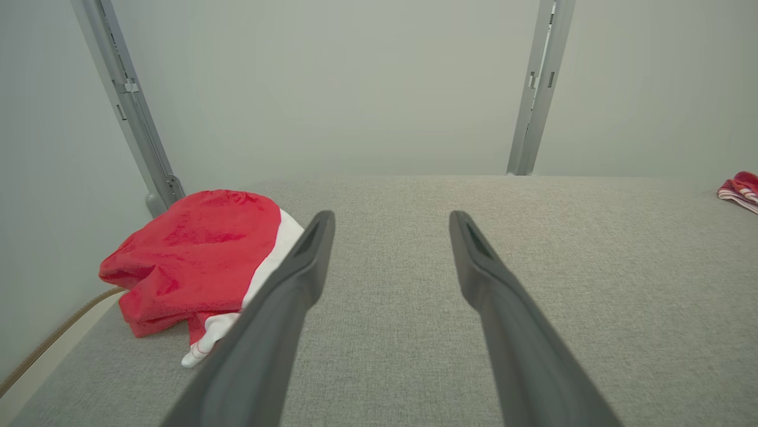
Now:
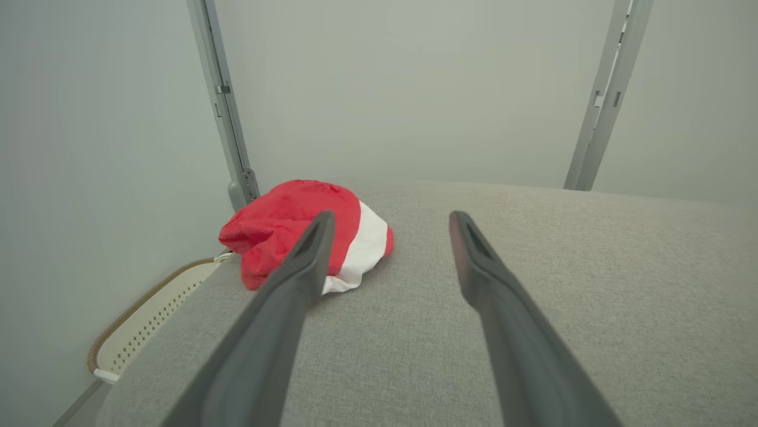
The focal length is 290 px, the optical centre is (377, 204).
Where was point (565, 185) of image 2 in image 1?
[508, 167]
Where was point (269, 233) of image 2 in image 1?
[150, 268]
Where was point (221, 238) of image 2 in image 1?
[102, 275]
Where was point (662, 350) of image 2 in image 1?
[606, 355]
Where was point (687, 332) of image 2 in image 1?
[630, 329]
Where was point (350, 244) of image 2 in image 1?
[260, 265]
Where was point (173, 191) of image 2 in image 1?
[71, 212]
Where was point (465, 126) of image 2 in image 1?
[404, 114]
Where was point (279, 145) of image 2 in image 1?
[204, 146]
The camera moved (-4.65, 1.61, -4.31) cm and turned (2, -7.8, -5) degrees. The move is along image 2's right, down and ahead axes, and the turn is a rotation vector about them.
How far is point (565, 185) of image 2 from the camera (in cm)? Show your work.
Match in image 1: (508, 167)
Lens distortion: small
Without the rotation = (508, 167) rotated by (-2, 7.8, 5) degrees = (561, 189)
Disparity in x = 561 - 565 = -4 px, too small to triangulate
Depth ~ 77.6 cm
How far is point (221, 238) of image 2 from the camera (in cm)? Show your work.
Match in image 1: (102, 275)
Lens distortion: too large to triangulate
Depth ~ 33.7 cm
